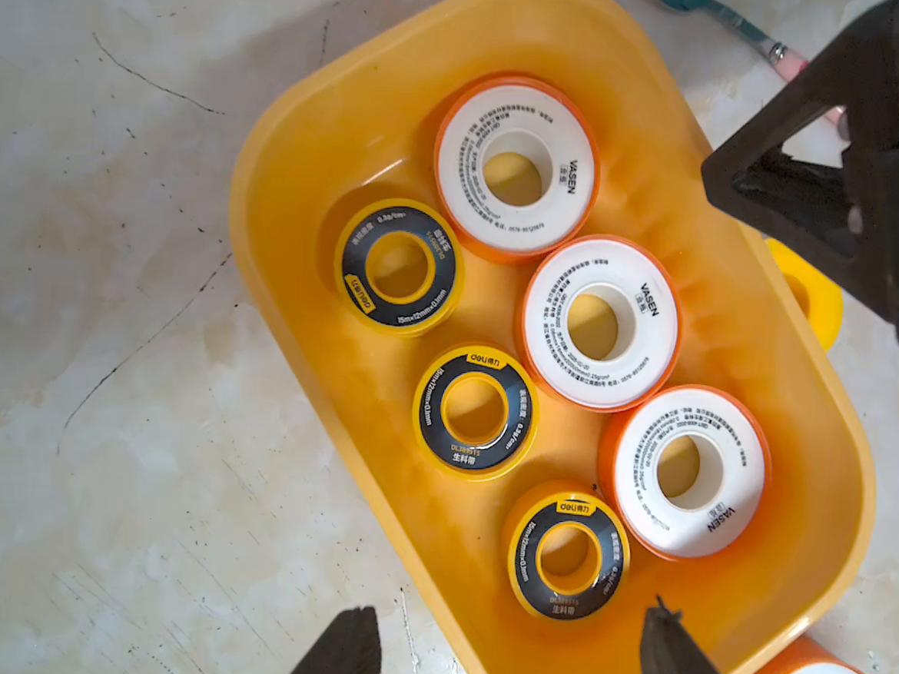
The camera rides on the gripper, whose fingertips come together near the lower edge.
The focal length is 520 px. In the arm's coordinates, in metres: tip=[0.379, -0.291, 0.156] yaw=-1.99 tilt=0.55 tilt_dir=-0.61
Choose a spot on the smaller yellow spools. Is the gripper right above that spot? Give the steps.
Smaller yellow spools: at (477, 458)
Spot straight below the gripper: (461, 499)
Gap right in the picture ≈ 0.006 m
Gap up in the picture ≈ 0.018 m
Picture right, in the arm's axes = (cos(yaw), sin(yaw)) = (cos(-1.99), sin(-1.99)) = (-0.407, -0.913)
Picture up, in the arm's axes = (-sin(yaw), cos(yaw)) = (0.913, -0.407)
Move = gap right * picture right + gap up * picture up = 0.006 * (-0.407, -0.913) + 0.018 * (0.913, -0.407) = (0.014, -0.013) m
Goal = tip + move = (0.379, -0.291) + (0.014, -0.013) = (0.393, -0.304) m
Distance to move = sqrt(0.014^2 + (-0.013)^2) = 0.019 m
Lined up (within 0.02 m)? 0.019 < 0.02, so yes
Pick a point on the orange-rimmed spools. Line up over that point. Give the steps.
Orange-rimmed spools: at (648, 306)
Spot straight below the gripper: (461, 499)
Gap right in the picture ≈ 0.079 m
Gap up in the picture ≈ 0.078 m
Picture right, in the arm's axes = (cos(yaw), sin(yaw)) = (cos(-1.99), sin(-1.99)) = (-0.407, -0.913)
Picture up, in the arm's axes = (-sin(yaw), cos(yaw)) = (0.913, -0.407)
Move = gap right * picture right + gap up * picture up = 0.079 * (-0.407, -0.913) + 0.078 * (0.913, -0.407) = (0.039, -0.104) m
Goal = tip + move = (0.379, -0.291) + (0.039, -0.104) = (0.418, -0.395) m
Distance to move = sqrt(0.039^2 + (-0.104)^2) = 0.111 m
Lined up already (within 0.02 m)? 0.111 >= 0.02, so no
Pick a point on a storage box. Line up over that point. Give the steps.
Storage box: at (296, 170)
Spot straight below the gripper: (461, 499)
Gap right in the picture ≈ -0.062 m
Gap up in the picture ≈ 0.120 m
Picture right, in the arm's axes = (cos(yaw), sin(yaw)) = (cos(-1.99), sin(-1.99)) = (-0.407, -0.913)
Picture up, in the arm's axes = (-sin(yaw), cos(yaw)) = (0.913, -0.407)
Move = gap right * picture right + gap up * picture up = -0.062 * (-0.407, -0.913) + 0.120 * (0.913, -0.407) = (0.135, 0.008) m
Goal = tip + move = (0.379, -0.291) + (0.135, 0.008) = (0.514, -0.283) m
Distance to move = sqrt(0.135^2 + 0.008^2) = 0.135 m
Lined up already (within 0.02 m)? 0.135 >= 0.02, so no
